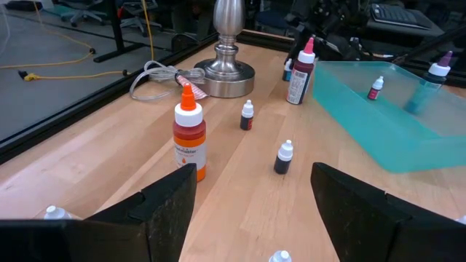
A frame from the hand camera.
Q1. Where would you grab the teal tray at <411, 141>, its right or left side, to pull it out toward the nearest side edge of the image?
A: right
B: left
A1. A

Q2. To touch the orange-topped bottle at <188, 123>, would the camera have to travel farther than the tiny bottle at <248, 108> is from it?
A: yes
B: no
A2. B

Q3. If a robot used the orange-topped bottle at <188, 123>'s position as its estimate of where the pink-topped bottle at <303, 68> is, which way would that estimate be off in the image, left or right?
A: left
B: right
A3. A

Q4. A laser rangefinder at the camera fires one pulse that strikes both the pink-topped bottle at <303, 68> and the orange-topped bottle at <188, 123>. Does the reflection off the pink-topped bottle at <303, 68> come back earlier?
A: no
B: yes
A4. A

Q5. Reading the image from its top edge downward, does the pink-topped bottle at <303, 68> come after the orange-topped bottle at <188, 123>?
A: no
B: yes
A5. A

Q6. Drag the pink-topped bottle at <303, 68> horizontally toward the nearest side edge of the frame. Which of its sides is at the front, left or right?
A: right
B: left
A6. A

